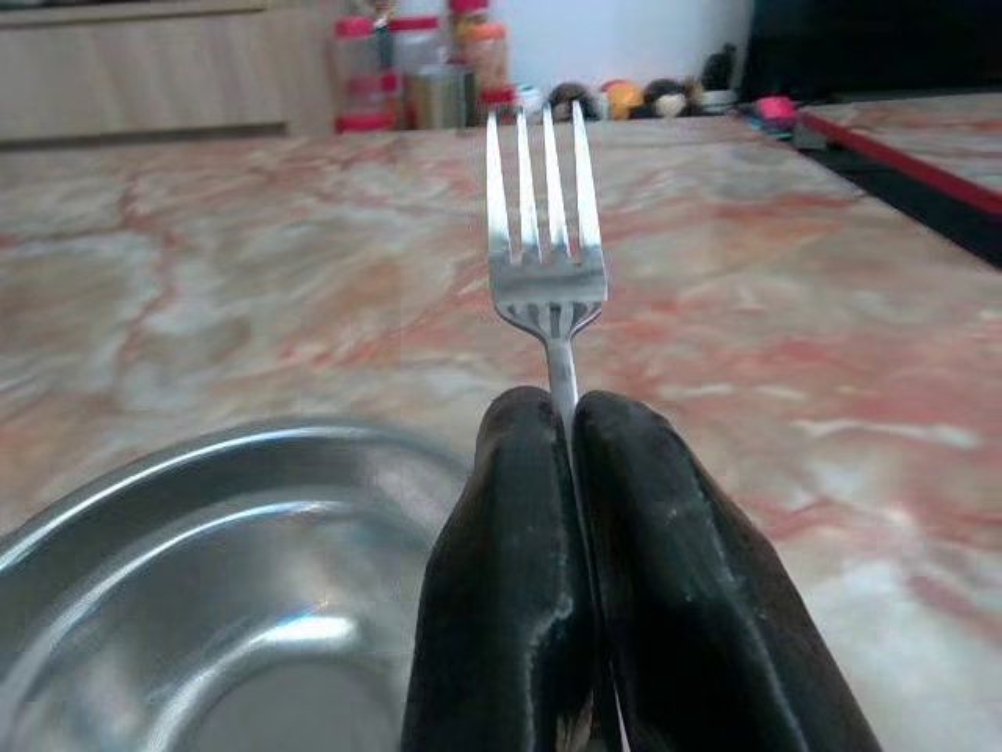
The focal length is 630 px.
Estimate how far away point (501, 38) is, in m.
1.273
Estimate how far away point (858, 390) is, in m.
0.301
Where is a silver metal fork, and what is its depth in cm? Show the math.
Position in the image: (551, 293)
Endpoints: (490, 285), (604, 269)
Span in pixels = sqrt((604 - 490)^2 + (285 - 269)^2) = 115 px
Actual span ≈ 2.4 cm
Depth = focal length * actual span / span in pixels = 630 * 2.4 / 115 = 13.1 cm
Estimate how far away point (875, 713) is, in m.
0.172
